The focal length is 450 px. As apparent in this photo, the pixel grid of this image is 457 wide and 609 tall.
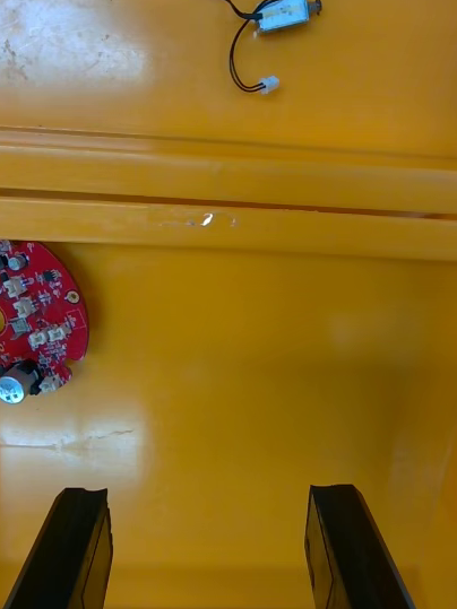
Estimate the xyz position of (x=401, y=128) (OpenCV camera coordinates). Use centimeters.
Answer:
(8.1, -8.3, 20.9)

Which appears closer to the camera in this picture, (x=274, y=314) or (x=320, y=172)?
(x=320, y=172)

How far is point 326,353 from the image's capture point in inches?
9.72

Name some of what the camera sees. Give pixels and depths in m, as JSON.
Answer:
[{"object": "round red circuit board", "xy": [9, 320], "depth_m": 0.222}]

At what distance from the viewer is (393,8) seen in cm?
19.1

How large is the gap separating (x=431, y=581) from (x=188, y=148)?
304 mm

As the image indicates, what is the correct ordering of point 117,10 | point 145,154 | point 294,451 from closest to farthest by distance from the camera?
point 145,154 < point 117,10 < point 294,451

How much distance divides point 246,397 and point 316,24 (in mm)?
189

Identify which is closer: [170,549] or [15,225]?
[15,225]

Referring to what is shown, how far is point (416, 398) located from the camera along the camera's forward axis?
26.0 cm

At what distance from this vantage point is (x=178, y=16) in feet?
0.617

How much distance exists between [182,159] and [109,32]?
0.294 feet

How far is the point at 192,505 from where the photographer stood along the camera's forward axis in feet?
0.916

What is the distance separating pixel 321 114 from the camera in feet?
0.673

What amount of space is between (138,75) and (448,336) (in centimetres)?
20.8

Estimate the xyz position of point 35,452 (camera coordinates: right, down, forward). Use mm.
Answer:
(-114, 88, 261)

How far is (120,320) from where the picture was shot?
0.234 meters

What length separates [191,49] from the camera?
19.3 cm
